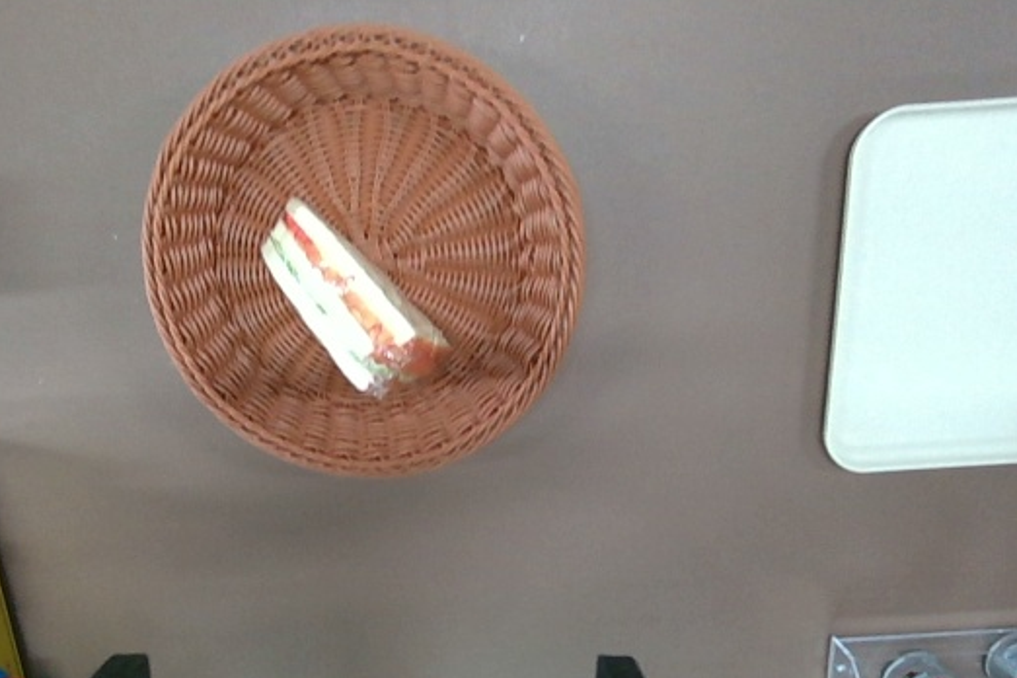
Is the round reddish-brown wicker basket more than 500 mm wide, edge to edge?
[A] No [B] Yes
[A] No

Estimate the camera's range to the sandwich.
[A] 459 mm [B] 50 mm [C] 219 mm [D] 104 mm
[A] 459 mm

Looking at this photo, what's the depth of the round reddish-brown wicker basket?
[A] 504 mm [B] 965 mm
[A] 504 mm

